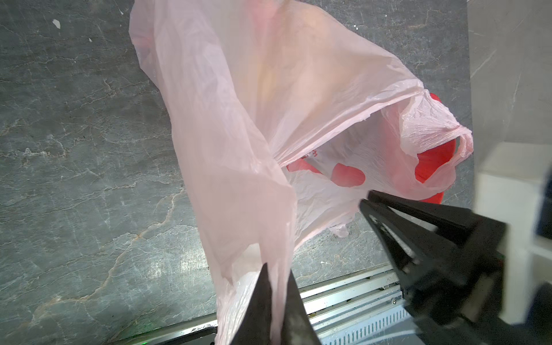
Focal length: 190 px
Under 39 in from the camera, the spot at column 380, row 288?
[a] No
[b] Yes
b
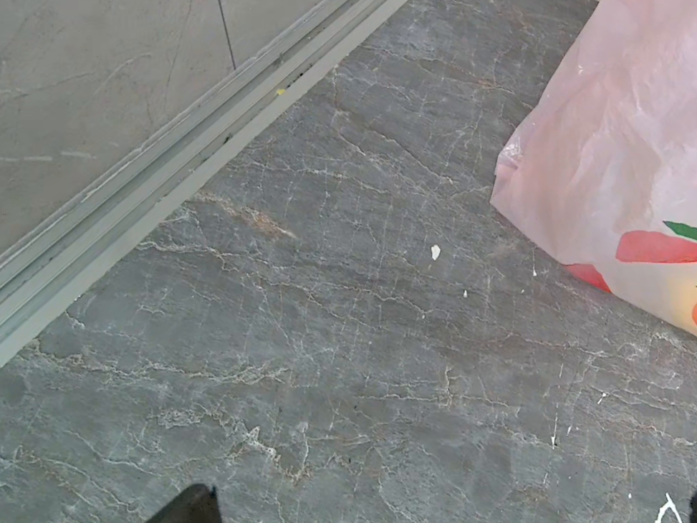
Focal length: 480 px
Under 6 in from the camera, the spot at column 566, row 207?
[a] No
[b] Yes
a
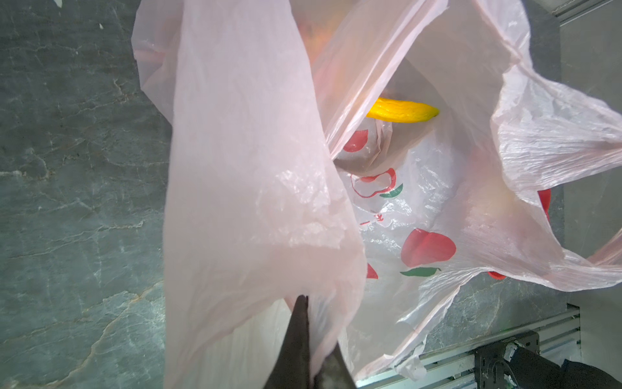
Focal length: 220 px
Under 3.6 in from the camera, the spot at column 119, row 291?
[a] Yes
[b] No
b
